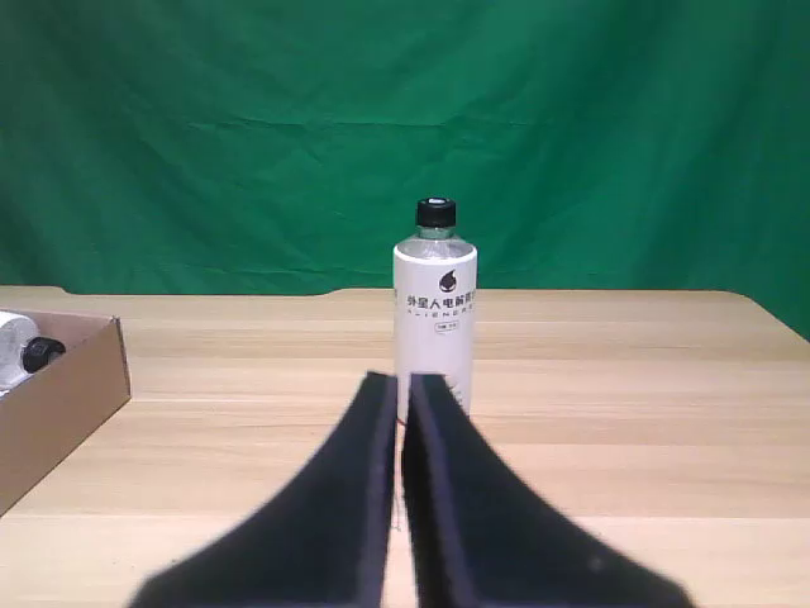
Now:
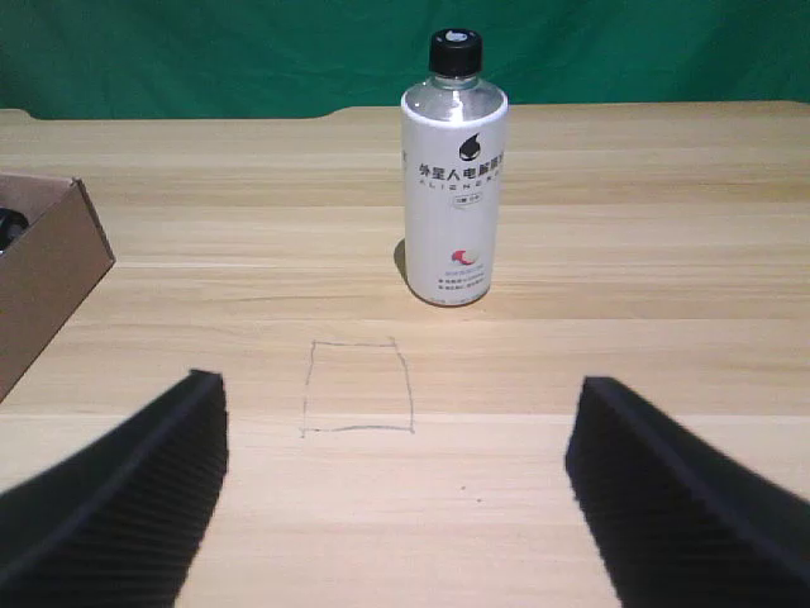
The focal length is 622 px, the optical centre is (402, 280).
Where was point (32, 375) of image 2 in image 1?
[46, 484]
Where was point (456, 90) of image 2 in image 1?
[436, 240]
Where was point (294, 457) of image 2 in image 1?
hidden
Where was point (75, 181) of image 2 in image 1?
[114, 319]
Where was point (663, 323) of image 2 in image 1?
[624, 447]
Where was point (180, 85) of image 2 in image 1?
[193, 281]
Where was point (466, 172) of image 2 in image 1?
[445, 302]
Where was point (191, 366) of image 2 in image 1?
[195, 478]
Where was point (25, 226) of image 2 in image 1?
[63, 352]
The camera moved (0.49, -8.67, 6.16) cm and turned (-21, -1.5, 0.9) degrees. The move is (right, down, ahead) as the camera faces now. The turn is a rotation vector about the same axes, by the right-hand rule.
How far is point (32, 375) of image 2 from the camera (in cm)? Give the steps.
Match in image 1: (46, 484)
Lens distortion: small
Without the rotation = (46, 484) rotated by (21, 1.5, -0.9) degrees = (86, 253)
Parallax in y = 253 − 375 = -122 px
Pixels from centre = 253 − 280 = -27 px
Depth = (focal length × move down − pixels from centre × move ahead) ÷ parallax = (622 × (-8.67) − (-27) × 6.16) ÷ (-122) = (-5392.74 − (-166.32)) ÷ (-122) = -5226.42 ÷ (-122) = 42.8 cm
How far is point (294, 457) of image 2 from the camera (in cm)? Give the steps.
Match in image 1: hidden, so can't triangulate
Depth ≈ 37.1 cm
